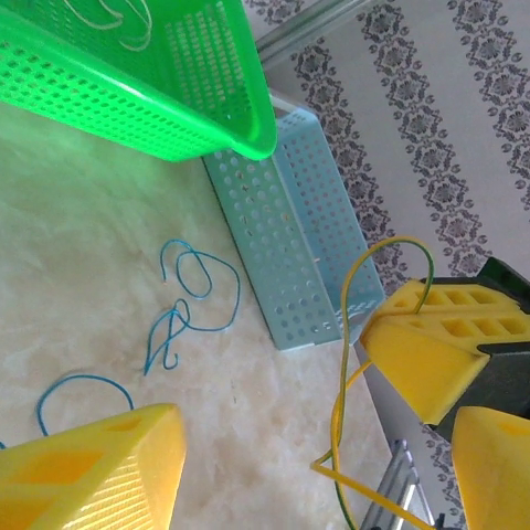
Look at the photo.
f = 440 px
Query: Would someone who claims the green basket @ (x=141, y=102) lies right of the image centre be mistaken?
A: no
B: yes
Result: B
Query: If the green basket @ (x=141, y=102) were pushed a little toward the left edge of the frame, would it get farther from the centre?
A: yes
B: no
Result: A
